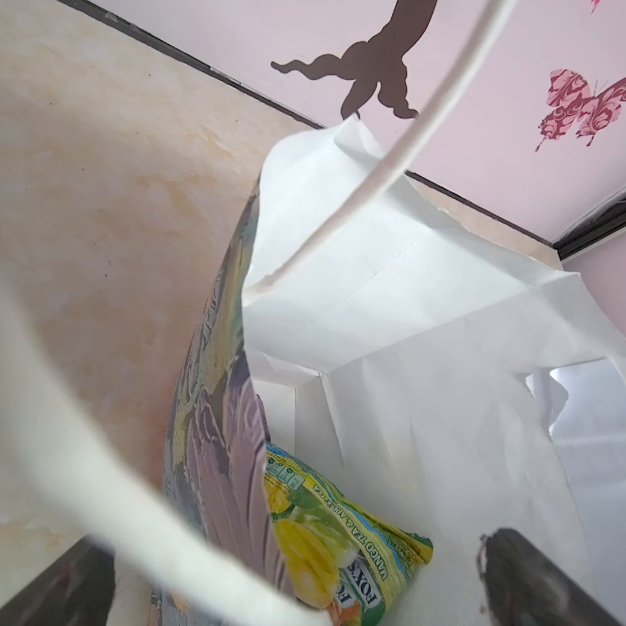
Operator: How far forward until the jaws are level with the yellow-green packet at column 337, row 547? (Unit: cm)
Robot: 10.5 centimetres.
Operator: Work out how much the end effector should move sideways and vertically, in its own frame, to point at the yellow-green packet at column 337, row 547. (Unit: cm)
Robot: 2.7 centimetres to the right / 13.8 centimetres down.
